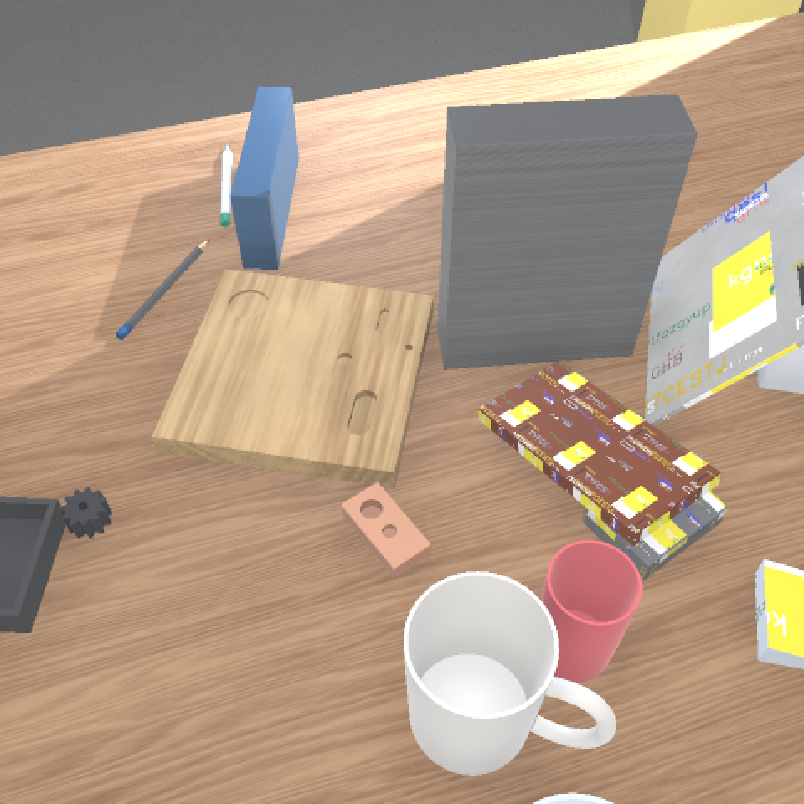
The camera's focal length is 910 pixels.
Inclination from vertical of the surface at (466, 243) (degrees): 0
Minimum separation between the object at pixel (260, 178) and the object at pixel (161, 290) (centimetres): 3
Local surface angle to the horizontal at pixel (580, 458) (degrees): 11
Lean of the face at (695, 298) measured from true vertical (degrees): 35
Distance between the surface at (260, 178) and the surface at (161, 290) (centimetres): 12
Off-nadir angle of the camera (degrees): 39
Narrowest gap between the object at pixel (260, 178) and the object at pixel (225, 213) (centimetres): 2
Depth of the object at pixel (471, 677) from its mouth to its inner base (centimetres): 9
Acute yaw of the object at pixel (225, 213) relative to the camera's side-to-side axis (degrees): 84
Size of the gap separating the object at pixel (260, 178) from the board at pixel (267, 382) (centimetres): 2
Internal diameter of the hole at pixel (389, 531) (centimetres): 1
